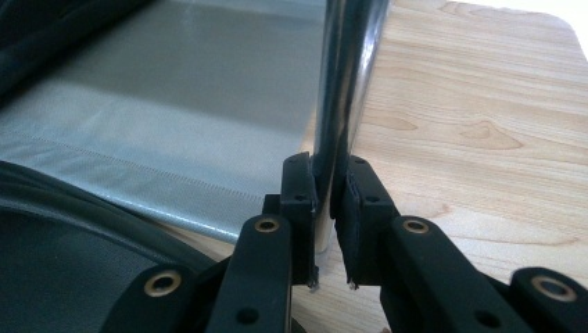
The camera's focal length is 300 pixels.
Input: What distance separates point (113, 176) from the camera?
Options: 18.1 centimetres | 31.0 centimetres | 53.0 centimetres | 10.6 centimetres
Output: 18.1 centimetres
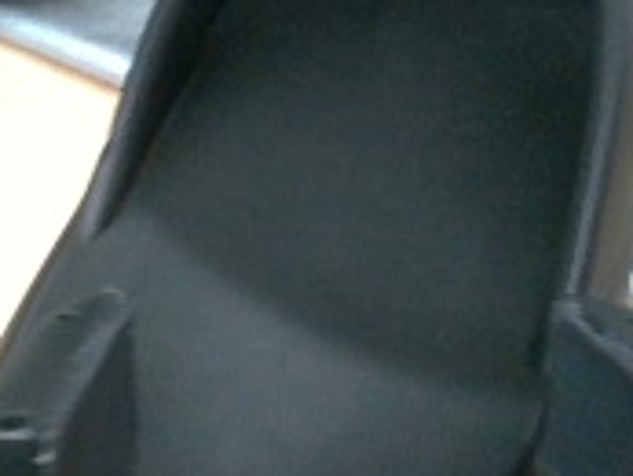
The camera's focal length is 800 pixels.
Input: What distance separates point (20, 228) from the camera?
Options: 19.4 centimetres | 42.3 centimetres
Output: 19.4 centimetres
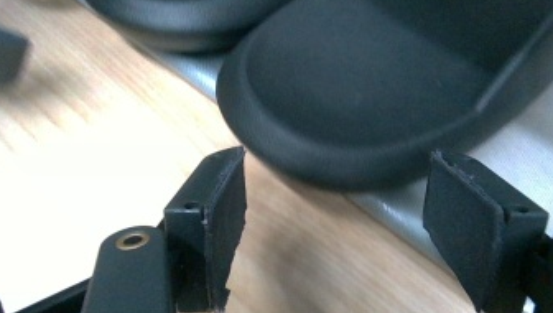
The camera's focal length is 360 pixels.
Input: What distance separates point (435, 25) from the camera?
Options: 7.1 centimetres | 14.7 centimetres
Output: 14.7 centimetres
